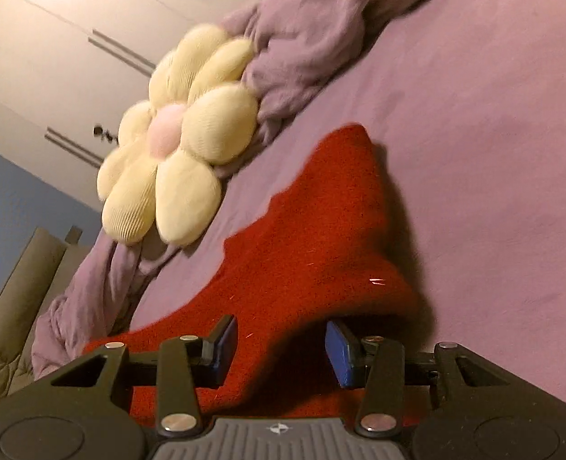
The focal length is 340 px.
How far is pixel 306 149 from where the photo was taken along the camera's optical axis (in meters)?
0.41

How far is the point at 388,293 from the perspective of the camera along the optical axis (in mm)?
143

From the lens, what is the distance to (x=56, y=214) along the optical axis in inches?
81.44

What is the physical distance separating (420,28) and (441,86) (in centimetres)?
12.3

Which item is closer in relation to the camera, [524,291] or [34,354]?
[524,291]

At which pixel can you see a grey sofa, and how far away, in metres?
(2,345), 1.118 metres

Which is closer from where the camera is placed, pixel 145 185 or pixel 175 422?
pixel 175 422

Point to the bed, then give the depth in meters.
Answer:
(524, 141), 0.159 meters

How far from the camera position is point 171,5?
5.121 feet

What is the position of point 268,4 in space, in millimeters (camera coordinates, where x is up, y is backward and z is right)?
(396, -499, -25)

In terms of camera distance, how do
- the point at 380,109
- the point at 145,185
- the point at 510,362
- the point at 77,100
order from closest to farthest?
the point at 510,362 < the point at 380,109 < the point at 145,185 < the point at 77,100

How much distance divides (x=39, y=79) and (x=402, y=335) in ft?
8.21

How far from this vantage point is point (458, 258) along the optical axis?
0.17 metres

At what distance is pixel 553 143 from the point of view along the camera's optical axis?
0.14 m

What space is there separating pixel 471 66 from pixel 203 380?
28.3 cm

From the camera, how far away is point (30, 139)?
1917 millimetres

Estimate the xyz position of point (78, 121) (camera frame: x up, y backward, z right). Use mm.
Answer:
(750, -1917, -1378)

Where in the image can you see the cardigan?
(311, 245)

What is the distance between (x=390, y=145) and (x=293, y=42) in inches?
10.90

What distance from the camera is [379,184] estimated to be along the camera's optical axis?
21.9 cm
